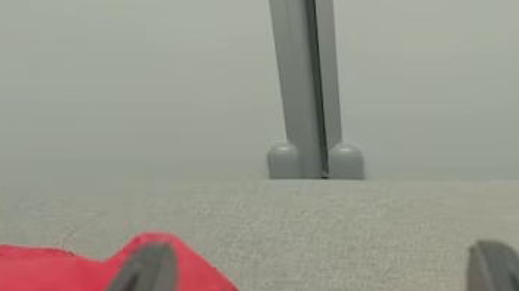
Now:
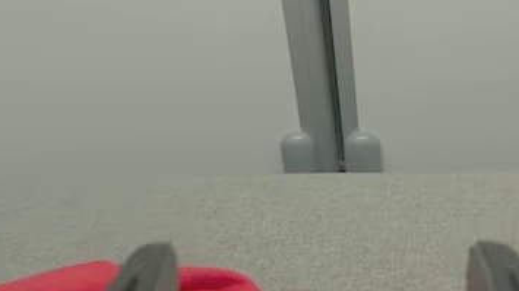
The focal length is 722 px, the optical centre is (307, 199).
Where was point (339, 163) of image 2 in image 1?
[323, 172]
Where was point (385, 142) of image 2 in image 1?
[367, 154]
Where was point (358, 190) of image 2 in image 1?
[344, 195]
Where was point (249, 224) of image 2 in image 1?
[242, 223]
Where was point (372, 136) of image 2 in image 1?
[355, 148]
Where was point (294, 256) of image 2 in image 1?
[285, 252]
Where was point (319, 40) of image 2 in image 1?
[306, 55]
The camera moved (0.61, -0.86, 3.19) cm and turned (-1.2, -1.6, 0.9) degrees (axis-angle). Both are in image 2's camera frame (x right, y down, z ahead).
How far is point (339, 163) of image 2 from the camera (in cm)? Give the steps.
In image 1: (323, 172)
Lens distortion: small
With the camera's turn undone = (323, 172) rotated by (1.2, 1.6, -0.9) degrees = (343, 156)
Disparity in y = 156 − 163 = -7 px, too small to triangulate
Depth by eye ≈ 82.6 cm
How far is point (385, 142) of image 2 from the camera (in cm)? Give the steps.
In image 1: (367, 154)
Lens distortion: small
With the camera's turn undone = (367, 154) rotated by (1.2, 1.6, -0.9) degrees = (387, 138)
Disparity in y = 138 − 142 = -4 px, too small to triangulate
Depth by eye ≈ 78.8 cm
